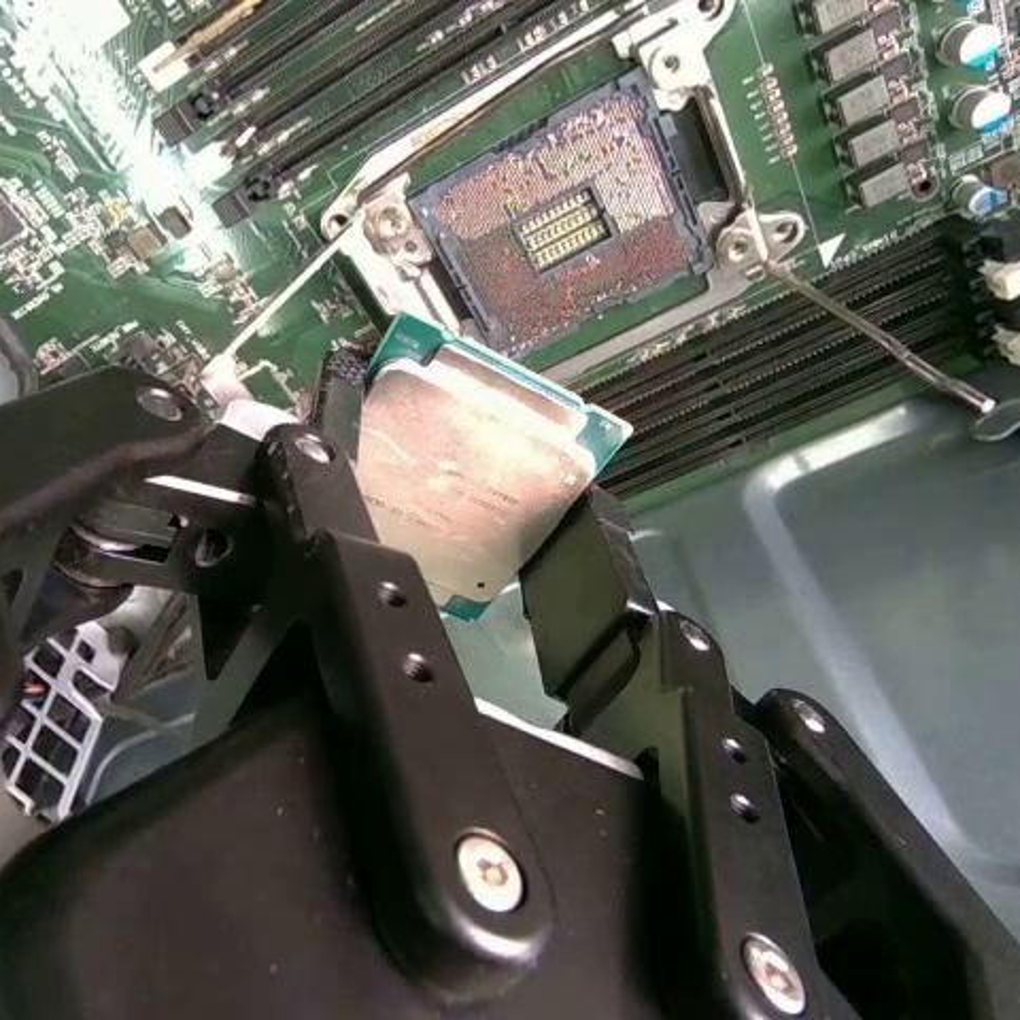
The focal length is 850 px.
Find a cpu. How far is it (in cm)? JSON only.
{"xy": [474, 470], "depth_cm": 14.7}
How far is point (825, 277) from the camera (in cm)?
21.1
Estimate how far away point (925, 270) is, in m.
0.209
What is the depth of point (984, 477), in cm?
20.9
